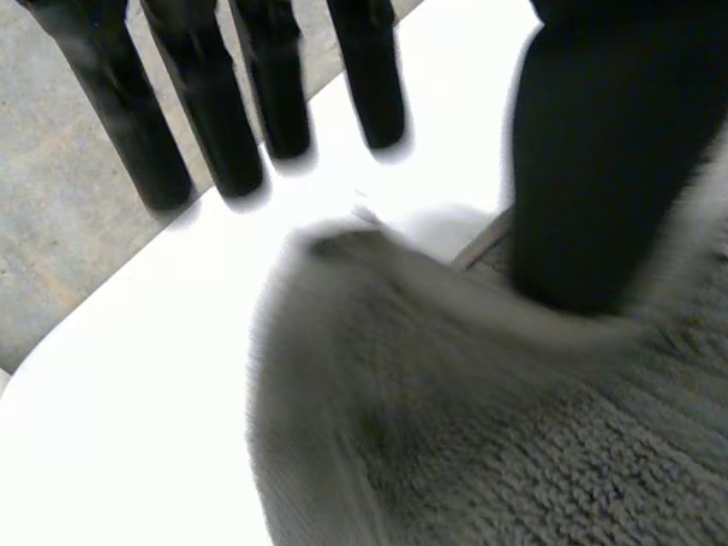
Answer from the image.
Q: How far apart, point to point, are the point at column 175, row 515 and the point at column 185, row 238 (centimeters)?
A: About 29.3cm
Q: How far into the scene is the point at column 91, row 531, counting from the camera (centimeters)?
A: About 21.3cm
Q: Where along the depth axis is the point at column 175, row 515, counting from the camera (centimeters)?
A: About 18.6cm
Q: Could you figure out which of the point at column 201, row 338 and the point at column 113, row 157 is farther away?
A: The point at column 113, row 157
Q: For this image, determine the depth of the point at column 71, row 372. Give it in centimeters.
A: About 38.2cm
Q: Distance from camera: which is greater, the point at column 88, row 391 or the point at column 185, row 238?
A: The point at column 185, row 238
